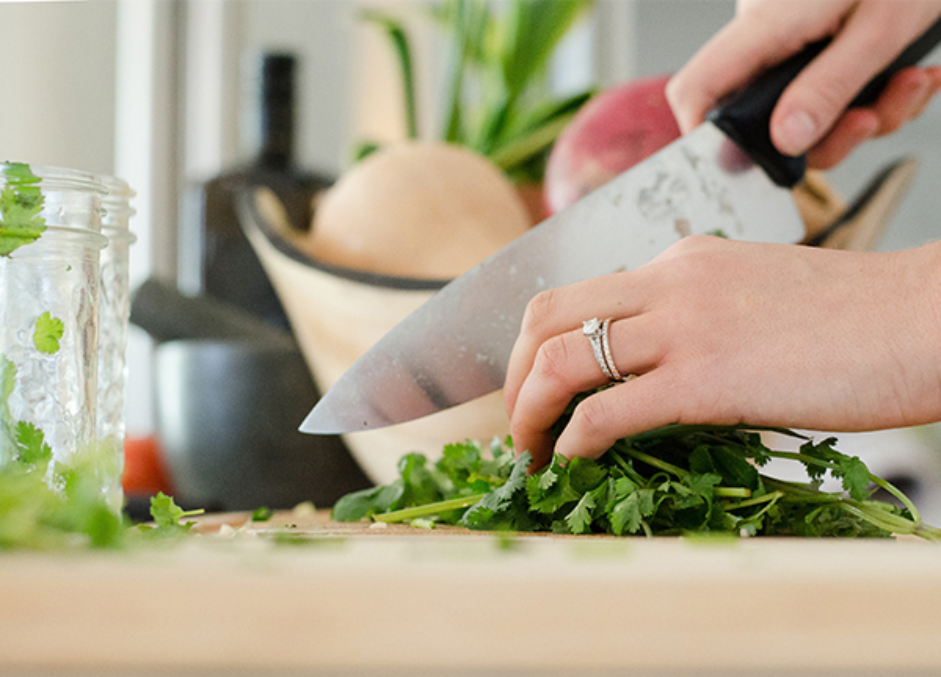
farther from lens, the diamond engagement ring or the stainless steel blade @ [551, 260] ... the stainless steel blade
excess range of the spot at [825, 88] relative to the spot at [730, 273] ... 0.11 meters
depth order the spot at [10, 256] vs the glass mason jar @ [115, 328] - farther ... the glass mason jar @ [115, 328]
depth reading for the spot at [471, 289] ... 0.44 meters
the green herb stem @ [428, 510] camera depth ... 0.41 meters
